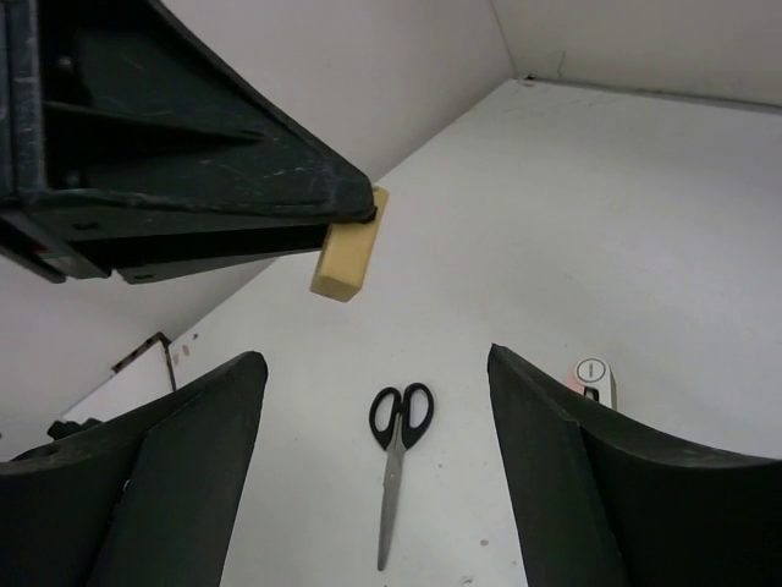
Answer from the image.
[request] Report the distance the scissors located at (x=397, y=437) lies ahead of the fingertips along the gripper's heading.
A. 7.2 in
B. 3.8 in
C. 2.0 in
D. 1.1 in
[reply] B
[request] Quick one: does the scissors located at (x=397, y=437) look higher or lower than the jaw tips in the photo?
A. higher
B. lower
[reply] B
